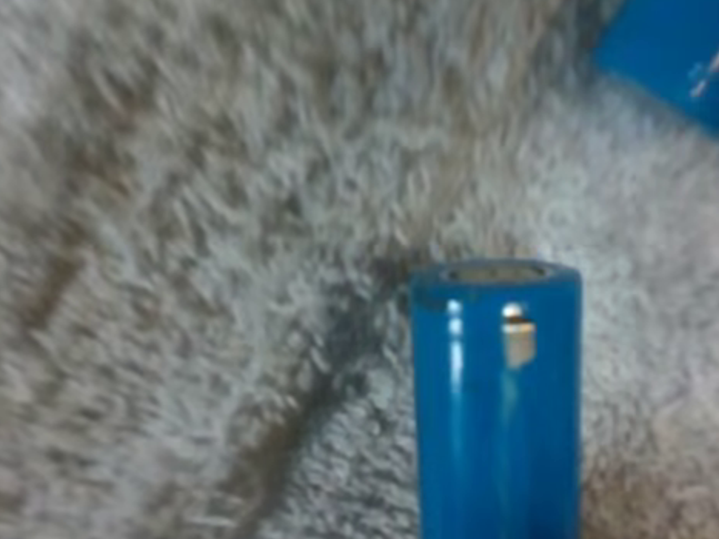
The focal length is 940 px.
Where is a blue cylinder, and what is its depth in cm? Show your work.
Pixel: (494, 325)
Opposite edges: (419, 474), (578, 474)
Apparent size = 578 - 419 = 159 px
True size ≈ 1.5 cm
Distance from the camera = focal length × true size / apparent size = 940 × 1.5 / 159 = 8.9 cm
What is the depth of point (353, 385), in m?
0.123
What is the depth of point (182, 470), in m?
0.126
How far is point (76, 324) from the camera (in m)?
0.120
